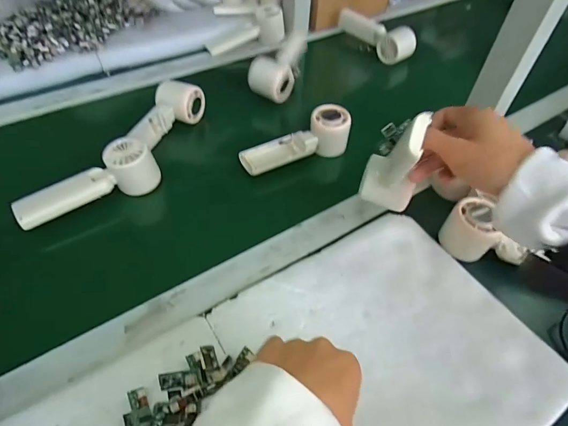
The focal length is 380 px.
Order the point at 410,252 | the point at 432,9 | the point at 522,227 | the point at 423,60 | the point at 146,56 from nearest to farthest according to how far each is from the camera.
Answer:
the point at 522,227 → the point at 410,252 → the point at 146,56 → the point at 432,9 → the point at 423,60

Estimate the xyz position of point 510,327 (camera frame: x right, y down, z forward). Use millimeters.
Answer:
(232, 117, 388)

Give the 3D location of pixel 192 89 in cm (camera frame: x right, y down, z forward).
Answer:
(-13.8, -18.6, 57.0)

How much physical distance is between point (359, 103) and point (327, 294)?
0.585 meters

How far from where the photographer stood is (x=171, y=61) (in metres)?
0.694

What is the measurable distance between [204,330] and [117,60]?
534mm

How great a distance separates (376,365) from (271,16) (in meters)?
0.644

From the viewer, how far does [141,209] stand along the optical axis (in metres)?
0.526

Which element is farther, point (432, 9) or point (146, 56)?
point (432, 9)

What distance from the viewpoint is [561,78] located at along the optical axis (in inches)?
44.23

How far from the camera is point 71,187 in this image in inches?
17.72

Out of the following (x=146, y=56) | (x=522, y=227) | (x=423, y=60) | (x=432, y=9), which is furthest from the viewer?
(x=423, y=60)

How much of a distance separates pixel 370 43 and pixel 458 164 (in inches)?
20.48

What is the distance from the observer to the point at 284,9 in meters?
0.737

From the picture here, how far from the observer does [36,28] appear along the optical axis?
2.072 ft

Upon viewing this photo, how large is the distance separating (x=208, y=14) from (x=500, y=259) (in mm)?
664

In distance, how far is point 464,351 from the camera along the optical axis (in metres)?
0.368

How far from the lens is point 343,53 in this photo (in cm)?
83.4

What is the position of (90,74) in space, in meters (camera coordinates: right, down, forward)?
(-0.335, -0.240, 0.653)

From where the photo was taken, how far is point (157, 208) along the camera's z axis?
1.775ft

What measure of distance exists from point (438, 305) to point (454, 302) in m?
0.020

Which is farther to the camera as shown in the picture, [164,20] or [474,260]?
[164,20]

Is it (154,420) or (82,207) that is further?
(82,207)
